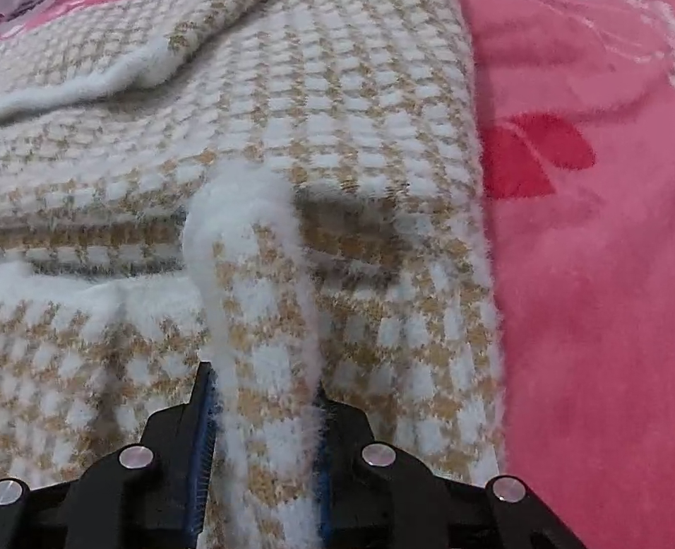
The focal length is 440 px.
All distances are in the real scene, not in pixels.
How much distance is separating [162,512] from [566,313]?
12.4cm

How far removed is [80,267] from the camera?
137 mm

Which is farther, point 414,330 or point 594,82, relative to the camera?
point 594,82

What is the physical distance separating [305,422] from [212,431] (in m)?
0.021

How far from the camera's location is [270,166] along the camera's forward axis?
0.120 meters

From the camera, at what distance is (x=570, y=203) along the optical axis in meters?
0.148

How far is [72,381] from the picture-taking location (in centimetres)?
10.9

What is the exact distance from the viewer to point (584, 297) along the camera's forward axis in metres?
0.127

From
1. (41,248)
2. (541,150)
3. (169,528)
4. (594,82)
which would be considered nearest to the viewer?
(169,528)

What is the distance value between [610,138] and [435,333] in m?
0.138

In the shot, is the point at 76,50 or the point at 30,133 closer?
the point at 30,133

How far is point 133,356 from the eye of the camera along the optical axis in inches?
4.72

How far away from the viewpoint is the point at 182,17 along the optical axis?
17.6cm

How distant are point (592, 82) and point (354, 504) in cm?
22.7

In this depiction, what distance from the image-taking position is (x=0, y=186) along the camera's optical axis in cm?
13.4

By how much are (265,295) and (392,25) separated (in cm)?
14.1

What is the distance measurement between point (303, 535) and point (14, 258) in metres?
0.146

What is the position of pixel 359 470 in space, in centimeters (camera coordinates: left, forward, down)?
(-0.5, 7.7, 3.7)

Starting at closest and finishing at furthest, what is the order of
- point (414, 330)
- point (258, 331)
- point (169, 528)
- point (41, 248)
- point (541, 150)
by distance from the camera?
point (169, 528) → point (258, 331) → point (414, 330) → point (41, 248) → point (541, 150)

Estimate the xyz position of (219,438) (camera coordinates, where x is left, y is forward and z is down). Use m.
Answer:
(0.024, 0.087, 0.036)

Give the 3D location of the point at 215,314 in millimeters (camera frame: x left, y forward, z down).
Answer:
(26, 90, 9)

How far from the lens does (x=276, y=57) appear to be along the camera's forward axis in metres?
0.162

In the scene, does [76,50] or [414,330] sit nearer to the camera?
[414,330]
